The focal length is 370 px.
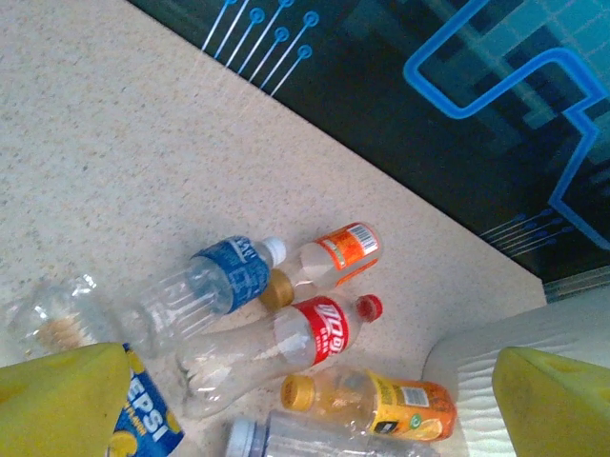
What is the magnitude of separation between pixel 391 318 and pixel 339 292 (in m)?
0.090

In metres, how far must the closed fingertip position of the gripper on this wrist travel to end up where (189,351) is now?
0.221

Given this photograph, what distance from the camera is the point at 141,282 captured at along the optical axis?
32.7 cm

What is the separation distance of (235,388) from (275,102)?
0.399m

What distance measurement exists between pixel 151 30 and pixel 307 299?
0.380 meters

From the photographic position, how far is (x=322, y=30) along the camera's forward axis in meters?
0.460

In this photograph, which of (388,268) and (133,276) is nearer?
(133,276)

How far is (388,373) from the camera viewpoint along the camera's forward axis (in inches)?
17.84

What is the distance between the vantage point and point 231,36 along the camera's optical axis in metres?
0.479

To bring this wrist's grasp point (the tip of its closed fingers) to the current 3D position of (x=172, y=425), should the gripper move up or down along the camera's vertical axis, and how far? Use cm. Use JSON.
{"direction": "down", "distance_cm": 10.0}

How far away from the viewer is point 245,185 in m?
0.444

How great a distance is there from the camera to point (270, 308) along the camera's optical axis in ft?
1.243

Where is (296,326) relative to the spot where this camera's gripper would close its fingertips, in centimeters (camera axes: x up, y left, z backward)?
(-5.5, 0.9, -24.3)

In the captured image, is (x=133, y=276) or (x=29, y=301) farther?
(x=133, y=276)

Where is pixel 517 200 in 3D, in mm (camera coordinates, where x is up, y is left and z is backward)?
(49, -378, -655)

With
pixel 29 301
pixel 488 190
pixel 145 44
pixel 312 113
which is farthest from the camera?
pixel 488 190

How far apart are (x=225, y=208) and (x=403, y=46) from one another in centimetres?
30.1

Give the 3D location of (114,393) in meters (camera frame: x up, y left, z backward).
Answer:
(-0.040, 0.046, -0.088)

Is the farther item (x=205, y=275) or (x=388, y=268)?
(x=388, y=268)

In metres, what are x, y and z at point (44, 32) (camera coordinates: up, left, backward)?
(0.197, 0.263, -0.370)

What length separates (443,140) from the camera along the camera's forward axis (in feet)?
1.878

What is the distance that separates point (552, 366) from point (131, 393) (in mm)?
241

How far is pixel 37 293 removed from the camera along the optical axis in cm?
27.8

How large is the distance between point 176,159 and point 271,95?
0.206 m

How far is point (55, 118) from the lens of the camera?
0.341m

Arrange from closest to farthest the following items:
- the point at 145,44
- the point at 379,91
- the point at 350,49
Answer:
1. the point at 145,44
2. the point at 350,49
3. the point at 379,91

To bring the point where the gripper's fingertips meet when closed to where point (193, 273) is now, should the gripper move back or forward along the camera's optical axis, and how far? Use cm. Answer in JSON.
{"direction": "forward", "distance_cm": 20.7}
